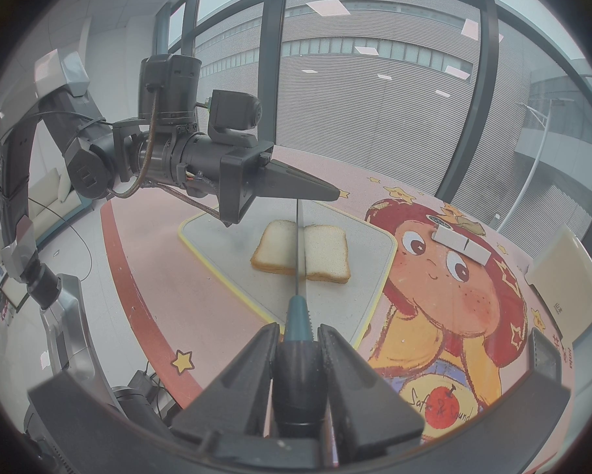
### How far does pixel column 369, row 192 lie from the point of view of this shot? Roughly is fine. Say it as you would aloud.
Thirty-four centimetres

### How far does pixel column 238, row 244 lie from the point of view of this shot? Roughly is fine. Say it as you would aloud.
Twenty centimetres

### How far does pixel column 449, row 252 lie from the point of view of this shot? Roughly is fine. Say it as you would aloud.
Twenty-one centimetres

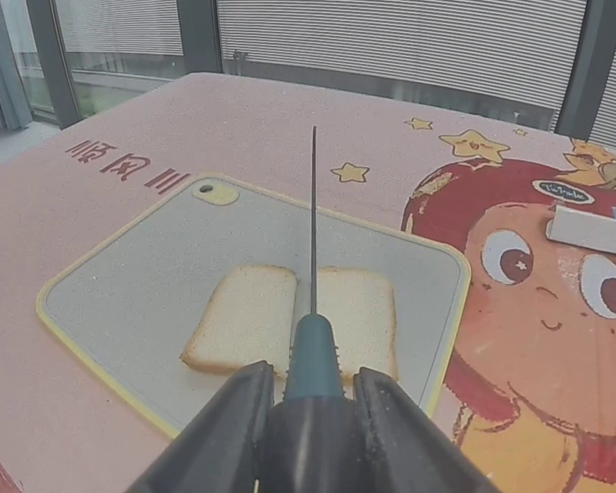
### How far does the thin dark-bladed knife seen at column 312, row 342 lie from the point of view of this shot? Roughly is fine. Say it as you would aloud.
Nine centimetres

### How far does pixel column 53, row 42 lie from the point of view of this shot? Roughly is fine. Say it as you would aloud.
One hundred eighty-five centimetres

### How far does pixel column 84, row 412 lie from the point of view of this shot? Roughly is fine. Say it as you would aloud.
Seventeen centimetres

